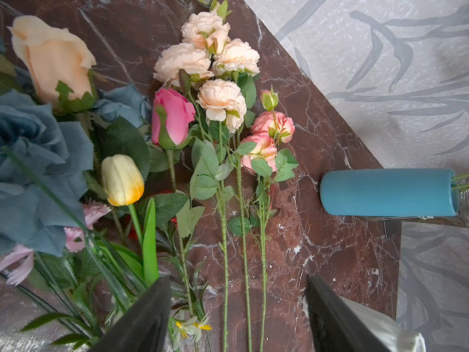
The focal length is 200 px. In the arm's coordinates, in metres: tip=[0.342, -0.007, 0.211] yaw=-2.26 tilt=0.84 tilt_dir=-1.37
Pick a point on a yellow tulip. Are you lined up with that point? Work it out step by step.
Yellow tulip: pixel (121, 177)
Going straight down, the gripper lands at: (150, 236)
Error right in the picture ~ -0.044 m
Error up in the picture ~ 0.060 m
Picture right, in the arm's axes = (cos(yaw), sin(yaw)) = (cos(-2.26), sin(-2.26)) = (-0.636, -0.772)
Picture up, in the arm's axes = (-sin(yaw), cos(yaw)) = (0.772, -0.636)
Move = error right * picture right + error up * picture up = -0.044 * (-0.636, -0.772) + 0.060 * (0.772, -0.636) = (0.074, -0.004) m
New position = tip + move = (0.342, -0.007) + (0.074, -0.004) = (0.416, -0.011) m
Distance to move = sqrt(0.074**2 + (-0.004)**2) = 0.074 m
Lined up (within 0.02 m)? 0.074 >= 0.02, so no
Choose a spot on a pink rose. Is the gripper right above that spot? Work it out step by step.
Pink rose: pixel (180, 109)
Going straight down, the gripper lands at: (150, 236)
Error right in the picture ~ 0.003 m
Error up in the picture ~ 0.130 m
Picture right, in the arm's axes = (cos(yaw), sin(yaw)) = (cos(-2.26), sin(-2.26)) = (-0.636, -0.772)
Picture up, in the arm's axes = (-sin(yaw), cos(yaw)) = (0.772, -0.636)
Move = error right * picture right + error up * picture up = 0.003 * (-0.636, -0.772) + 0.130 * (0.772, -0.636) = (0.098, -0.085) m
New position = tip + move = (0.342, -0.007) + (0.098, -0.085) = (0.440, -0.092) m
Distance to move = sqrt(0.098**2 + (-0.085)**2) = 0.130 m
Lined up (within 0.02 m)? 0.130 >= 0.02, so no
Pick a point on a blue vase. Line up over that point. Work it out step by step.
Blue vase: pixel (377, 192)
Going straight down, the gripper lands at: (150, 236)
Error right in the picture ~ 0.367 m
Error up in the picture ~ 0.060 m
Picture right, in the arm's axes = (cos(yaw), sin(yaw)) = (cos(-2.26), sin(-2.26)) = (-0.636, -0.772)
Picture up, in the arm's axes = (-sin(yaw), cos(yaw)) = (0.772, -0.636)
Move = error right * picture right + error up * picture up = 0.367 * (-0.636, -0.772) + 0.060 * (0.772, -0.636) = (-0.187, -0.321) m
New position = tip + move = (0.342, -0.007) + (-0.187, -0.321) = (0.155, -0.328) m
Distance to move = sqrt((-0.187)**2 + (-0.321)**2) = 0.371 m
Lined up already (within 0.02 m)? 0.371 >= 0.02, so no
